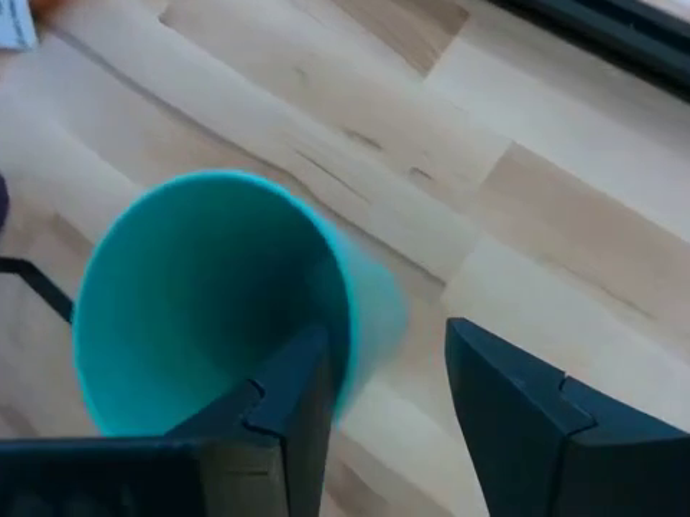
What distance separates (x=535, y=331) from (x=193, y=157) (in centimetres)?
20.6

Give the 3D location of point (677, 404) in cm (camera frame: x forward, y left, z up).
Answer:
(19.4, -14.2, -6.2)

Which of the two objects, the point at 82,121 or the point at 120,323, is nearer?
the point at 120,323

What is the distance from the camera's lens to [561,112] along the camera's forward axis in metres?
0.219

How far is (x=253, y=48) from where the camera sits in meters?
0.268

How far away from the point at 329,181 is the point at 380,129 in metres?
0.037

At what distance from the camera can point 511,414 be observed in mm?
74

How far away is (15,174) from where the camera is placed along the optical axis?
306 mm

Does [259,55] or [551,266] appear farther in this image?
[259,55]

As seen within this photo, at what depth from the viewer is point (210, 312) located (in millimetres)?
167

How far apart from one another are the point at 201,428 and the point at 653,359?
0.207 meters

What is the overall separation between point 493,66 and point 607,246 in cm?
10.3

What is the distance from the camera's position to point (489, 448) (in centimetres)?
8.3

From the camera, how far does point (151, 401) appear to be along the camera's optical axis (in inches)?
5.16

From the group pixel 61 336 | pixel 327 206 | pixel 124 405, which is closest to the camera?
pixel 124 405

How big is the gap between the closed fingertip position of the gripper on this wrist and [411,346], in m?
0.122

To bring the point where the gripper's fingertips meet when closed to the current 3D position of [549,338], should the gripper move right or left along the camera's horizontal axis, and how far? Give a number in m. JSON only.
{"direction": "right", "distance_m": 0.080}

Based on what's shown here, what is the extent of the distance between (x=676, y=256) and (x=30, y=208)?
360 millimetres

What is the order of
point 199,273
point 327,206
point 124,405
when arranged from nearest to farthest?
point 124,405
point 199,273
point 327,206

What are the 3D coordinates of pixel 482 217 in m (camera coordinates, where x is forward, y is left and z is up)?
(0.224, -0.066, 0.020)

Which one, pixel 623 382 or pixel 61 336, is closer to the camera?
pixel 623 382

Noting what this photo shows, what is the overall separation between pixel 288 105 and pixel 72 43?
0.161 m

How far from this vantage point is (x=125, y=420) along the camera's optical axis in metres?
0.122

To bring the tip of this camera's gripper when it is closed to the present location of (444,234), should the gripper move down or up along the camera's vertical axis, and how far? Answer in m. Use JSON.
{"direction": "up", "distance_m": 0.030}

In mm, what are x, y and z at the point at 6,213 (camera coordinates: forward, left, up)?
(304, 217, 29)

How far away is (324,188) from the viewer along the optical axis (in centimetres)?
24.8

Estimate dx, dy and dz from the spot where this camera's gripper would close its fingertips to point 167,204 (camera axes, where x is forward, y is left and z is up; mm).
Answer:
(16, 61, 33)
